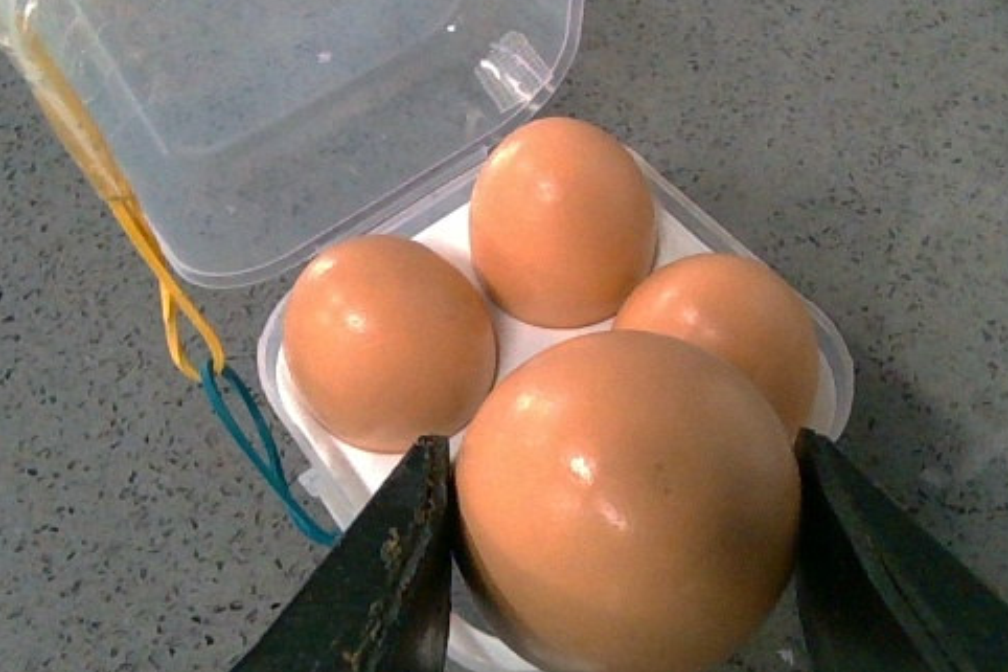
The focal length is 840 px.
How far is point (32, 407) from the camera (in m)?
0.211
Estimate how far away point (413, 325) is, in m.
0.159
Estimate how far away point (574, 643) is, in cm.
8.6
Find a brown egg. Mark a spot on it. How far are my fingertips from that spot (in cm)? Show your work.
Where the fingertips would meet: pixel (600, 466), depth ≈ 10.0 cm
Brown egg: pixel (628, 472), depth ≈ 8.5 cm
Forward = object depth - fingertip depth = 8.5 - 10.0 = -1.5 cm
Right of the fingertips ≈ 0.2 cm
Down from the fingertips ≈ -0.3 cm
Distance = √(forward² + right² + down²) = √((-1.5)² + 0.2² + (-0.3)²) = 1.5 cm
